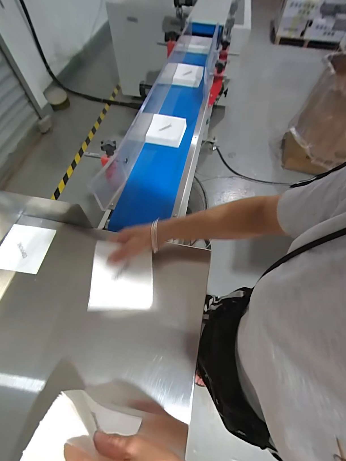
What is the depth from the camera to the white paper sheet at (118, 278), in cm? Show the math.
Edge pixels: (114, 243), (114, 310)
True size parallel to the image plane ≈ 13.6 cm
Apparent size = 310 - 243 = 67 px
Focal length ≈ 210 px
Distance from the camera = focal length * true size / apparent size = 210 * 13.6 / 67 = 42.6 cm
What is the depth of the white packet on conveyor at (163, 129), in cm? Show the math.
Edge pixels: (148, 128), (184, 134)
True size parallel to the image plane ≈ 12.3 cm
Apparent size = sqrt((184 - 148)^2 + (134 - 128)^2) = 36 px
Distance from the camera = focal length * true size / apparent size = 210 * 12.3 / 36 = 71.8 cm
